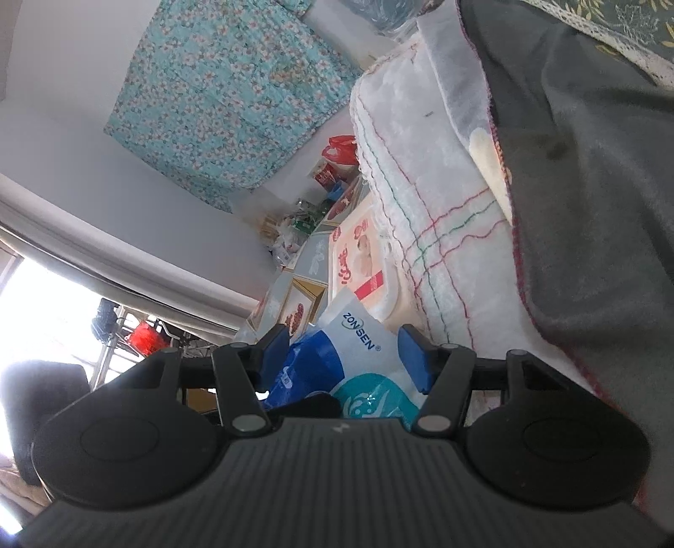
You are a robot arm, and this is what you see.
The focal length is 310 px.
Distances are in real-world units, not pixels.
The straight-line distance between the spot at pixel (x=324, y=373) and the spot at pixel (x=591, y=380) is 10 cm.
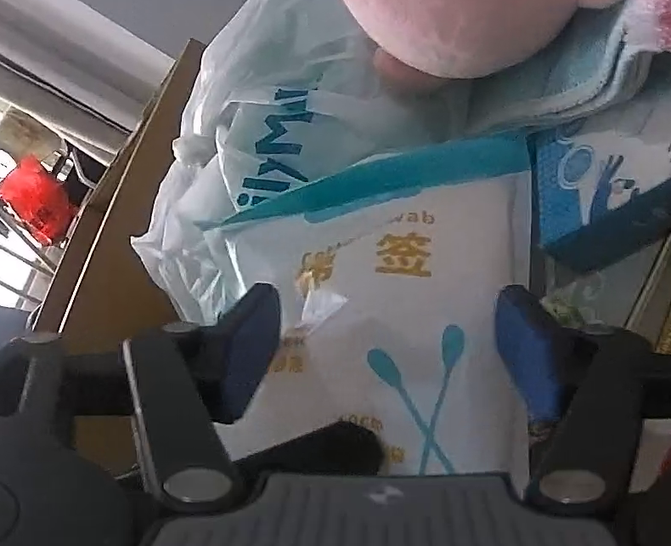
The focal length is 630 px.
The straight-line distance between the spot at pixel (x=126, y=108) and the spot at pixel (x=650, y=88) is 178 cm.
